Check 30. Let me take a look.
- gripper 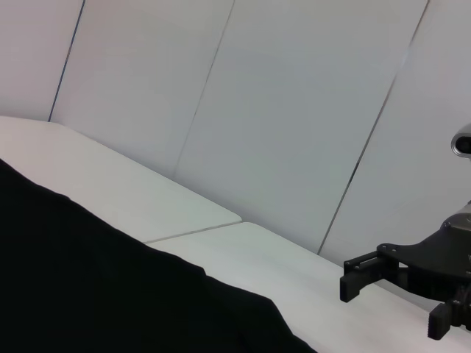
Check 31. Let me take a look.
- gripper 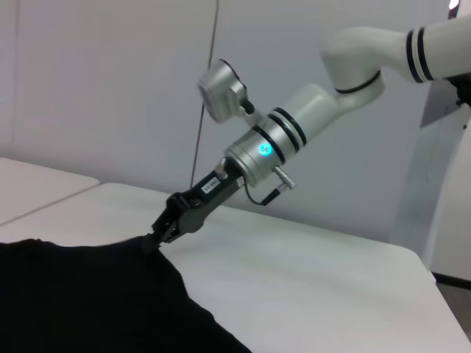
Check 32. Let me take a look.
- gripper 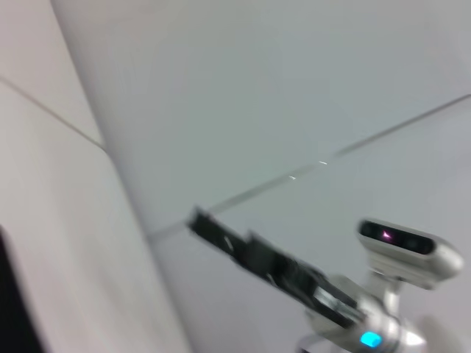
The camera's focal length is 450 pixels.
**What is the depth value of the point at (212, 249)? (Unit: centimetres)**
73.9 cm or so.

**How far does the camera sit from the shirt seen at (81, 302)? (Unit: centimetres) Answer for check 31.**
Depth: 41.0 cm.

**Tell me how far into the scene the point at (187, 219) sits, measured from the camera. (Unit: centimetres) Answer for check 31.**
Looks like 49.9 cm.

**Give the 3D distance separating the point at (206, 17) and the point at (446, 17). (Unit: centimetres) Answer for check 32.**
Close to 40.2 cm.

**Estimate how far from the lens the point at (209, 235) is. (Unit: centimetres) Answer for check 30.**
Maybe 75.3 cm.

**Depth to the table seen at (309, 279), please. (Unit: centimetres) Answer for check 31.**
Somewhere near 57.9 cm.

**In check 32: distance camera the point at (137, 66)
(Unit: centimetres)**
It's 78.2 cm away.

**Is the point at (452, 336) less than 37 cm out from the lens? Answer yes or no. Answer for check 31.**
no

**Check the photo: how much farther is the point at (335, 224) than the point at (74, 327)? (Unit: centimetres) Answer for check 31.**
Looks like 45.9 cm.

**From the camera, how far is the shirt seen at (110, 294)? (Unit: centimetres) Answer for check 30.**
44.8 cm from the camera.

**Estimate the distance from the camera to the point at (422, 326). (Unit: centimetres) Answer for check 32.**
Somewhere near 68.1 cm.

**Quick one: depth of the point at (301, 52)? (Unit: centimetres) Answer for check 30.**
The point at (301, 52) sits about 91.1 cm away.

